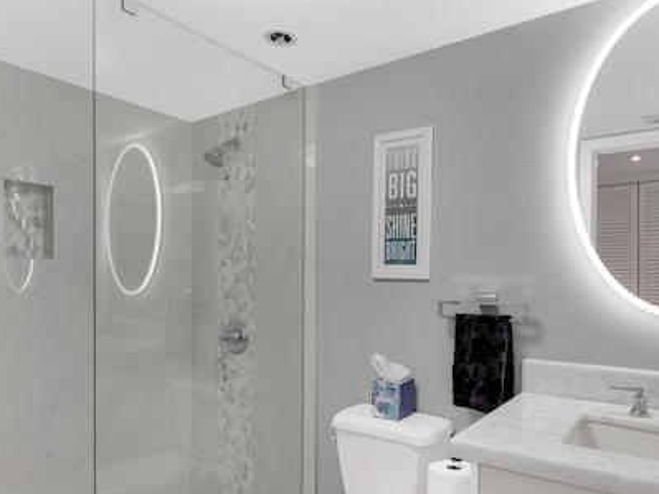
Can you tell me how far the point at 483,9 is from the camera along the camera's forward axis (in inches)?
64.9

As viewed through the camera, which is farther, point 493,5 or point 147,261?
point 147,261

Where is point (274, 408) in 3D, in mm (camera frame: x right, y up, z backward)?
(-237, -734, -2178)

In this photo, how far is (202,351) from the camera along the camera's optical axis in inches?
84.8

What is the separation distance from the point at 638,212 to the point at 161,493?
81.7 inches

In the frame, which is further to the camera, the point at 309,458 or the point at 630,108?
the point at 309,458

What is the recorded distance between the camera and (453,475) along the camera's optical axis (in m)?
1.44

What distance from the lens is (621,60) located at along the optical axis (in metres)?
1.51

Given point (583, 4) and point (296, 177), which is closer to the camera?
point (583, 4)

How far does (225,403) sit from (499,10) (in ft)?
6.18

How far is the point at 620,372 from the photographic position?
1403 mm

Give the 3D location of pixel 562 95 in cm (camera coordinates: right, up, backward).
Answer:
(79, 51, -161)

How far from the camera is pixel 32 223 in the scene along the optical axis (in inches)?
87.5

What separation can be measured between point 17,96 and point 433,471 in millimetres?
2213

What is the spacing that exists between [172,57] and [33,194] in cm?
88

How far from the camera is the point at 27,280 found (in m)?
2.19

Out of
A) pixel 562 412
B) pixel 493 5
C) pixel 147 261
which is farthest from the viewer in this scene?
pixel 147 261

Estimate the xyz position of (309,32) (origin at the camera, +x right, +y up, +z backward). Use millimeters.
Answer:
(-61, 776, -1854)

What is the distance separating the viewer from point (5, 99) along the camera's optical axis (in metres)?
2.18

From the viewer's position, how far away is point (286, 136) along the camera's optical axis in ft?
7.50

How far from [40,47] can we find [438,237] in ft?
5.61

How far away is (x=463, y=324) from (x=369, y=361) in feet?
1.57

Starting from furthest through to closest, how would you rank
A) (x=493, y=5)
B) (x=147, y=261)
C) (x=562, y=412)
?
(x=147, y=261) → (x=493, y=5) → (x=562, y=412)
